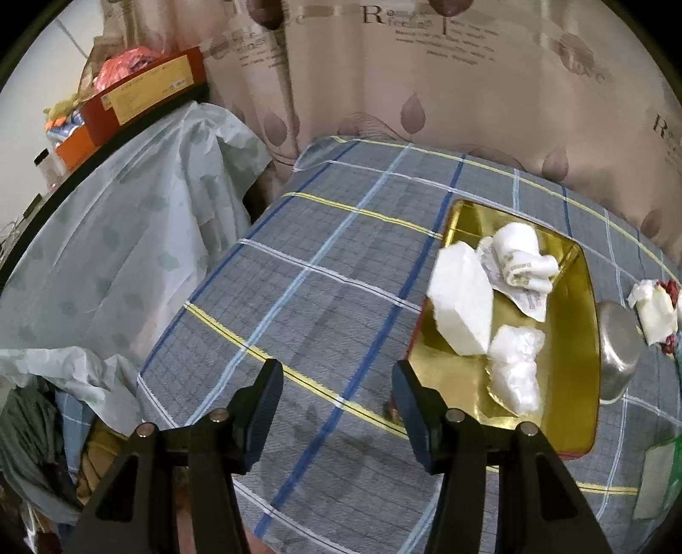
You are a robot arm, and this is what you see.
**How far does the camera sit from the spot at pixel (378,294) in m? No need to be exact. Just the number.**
0.25

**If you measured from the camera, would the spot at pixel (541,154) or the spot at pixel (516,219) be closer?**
spot at pixel (516,219)

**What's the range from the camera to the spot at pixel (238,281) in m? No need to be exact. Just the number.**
0.28

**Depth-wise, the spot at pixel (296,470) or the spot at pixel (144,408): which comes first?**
spot at pixel (296,470)

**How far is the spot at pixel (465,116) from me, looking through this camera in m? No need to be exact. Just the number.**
0.34

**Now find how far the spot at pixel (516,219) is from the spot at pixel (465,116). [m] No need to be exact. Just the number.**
0.25

